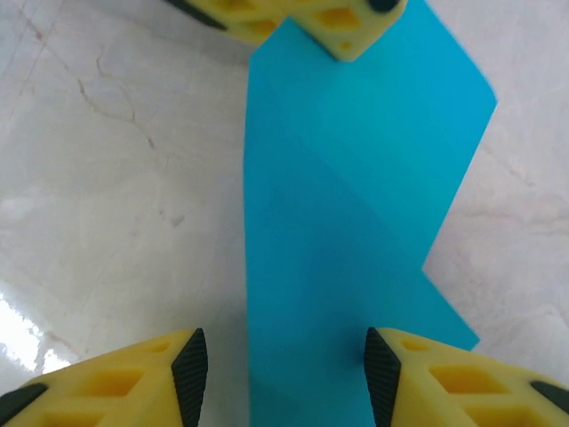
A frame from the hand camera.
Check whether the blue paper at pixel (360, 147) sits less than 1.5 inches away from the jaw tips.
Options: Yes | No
No
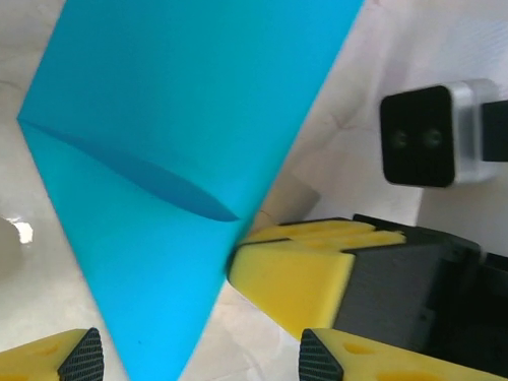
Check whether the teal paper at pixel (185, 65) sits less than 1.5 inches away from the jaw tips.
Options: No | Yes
No
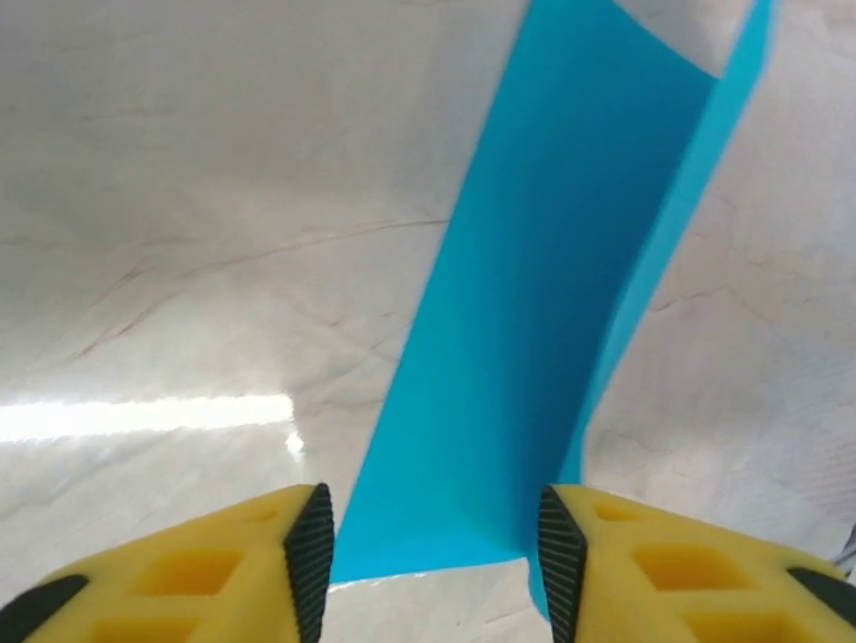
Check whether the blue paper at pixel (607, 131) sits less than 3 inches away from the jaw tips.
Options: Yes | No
No
